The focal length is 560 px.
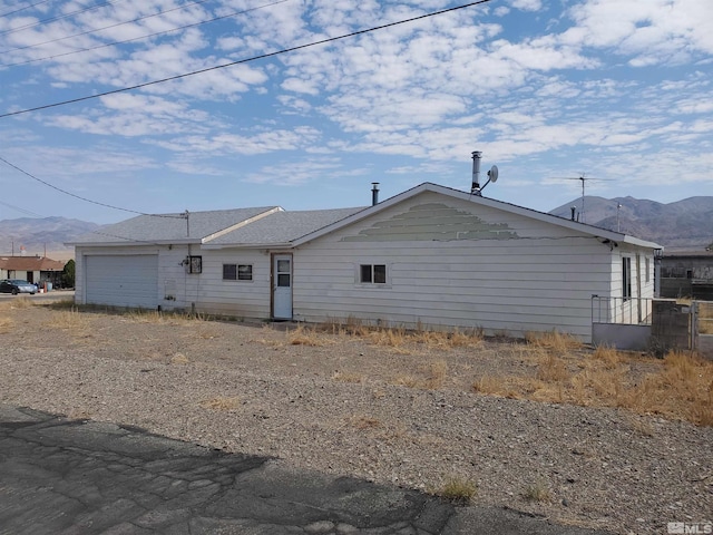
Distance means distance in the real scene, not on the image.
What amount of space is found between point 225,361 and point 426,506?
23.7 feet

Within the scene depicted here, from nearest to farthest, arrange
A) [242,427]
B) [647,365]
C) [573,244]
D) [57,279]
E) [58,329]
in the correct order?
[242,427] → [647,365] → [573,244] → [58,329] → [57,279]

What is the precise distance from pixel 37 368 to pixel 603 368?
10028 millimetres

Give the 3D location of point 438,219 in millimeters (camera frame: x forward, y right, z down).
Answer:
(15305, 2240, -1326)

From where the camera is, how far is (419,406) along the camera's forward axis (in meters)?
7.09

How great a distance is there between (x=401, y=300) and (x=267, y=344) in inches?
178

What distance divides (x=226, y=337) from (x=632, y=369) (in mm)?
9458

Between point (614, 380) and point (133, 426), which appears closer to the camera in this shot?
point (133, 426)

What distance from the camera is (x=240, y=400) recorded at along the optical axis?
7.46m

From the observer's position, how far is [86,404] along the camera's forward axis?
24.5ft

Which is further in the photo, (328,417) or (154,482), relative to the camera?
(328,417)

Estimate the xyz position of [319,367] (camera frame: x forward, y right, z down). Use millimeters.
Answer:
(10219, -682, 1821)

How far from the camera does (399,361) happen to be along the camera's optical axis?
1088 centimetres

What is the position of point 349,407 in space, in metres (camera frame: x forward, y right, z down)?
(7.08, -0.09, 1.77)

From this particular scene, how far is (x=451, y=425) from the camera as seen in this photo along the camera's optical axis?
6312 millimetres

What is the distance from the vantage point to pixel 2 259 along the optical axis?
65375 millimetres

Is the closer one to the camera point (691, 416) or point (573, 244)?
point (691, 416)

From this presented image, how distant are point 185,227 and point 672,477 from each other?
68.2ft

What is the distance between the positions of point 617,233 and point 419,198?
5.20 metres

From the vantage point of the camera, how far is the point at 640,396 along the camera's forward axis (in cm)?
737

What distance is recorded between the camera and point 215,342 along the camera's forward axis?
1347cm

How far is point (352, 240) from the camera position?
664 inches

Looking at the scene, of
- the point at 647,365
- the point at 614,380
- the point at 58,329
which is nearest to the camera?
the point at 614,380
